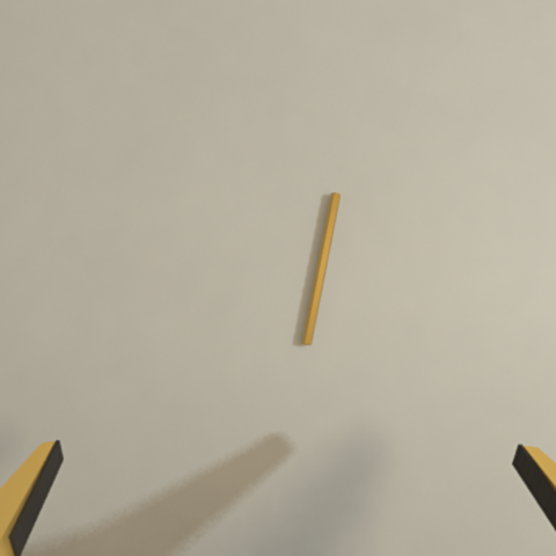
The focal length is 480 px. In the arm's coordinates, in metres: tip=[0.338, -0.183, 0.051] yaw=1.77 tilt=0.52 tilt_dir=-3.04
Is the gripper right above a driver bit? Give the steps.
Driver bit: at (321, 269)
Going straight down, the gripper lands at: (269, 417)
Error right in the picture ≈ 0.017 m
Error up in the picture ≈ 0.048 m
Picture right, in the arm's axes = (cos(yaw), sin(yaw)) = (cos(1.77), sin(1.77)) = (-0.198, 0.980)
Picture up, in the arm's axes = (-sin(yaw), cos(yaw)) = (-0.980, -0.198)
Move = error right × picture right + error up × picture up = 0.017 × (-0.198, 0.980) + 0.048 × (-0.980, -0.198) = (-0.050, 0.007) m
Target = tip + move = (0.338, -0.183) + (-0.050, 0.007) = (0.288, -0.176) m
Length of the move = √((-0.050)² + 0.007²) = 0.050 m
Lined up (within 0.02 m)? 0.050 ≥ 0.02, so no
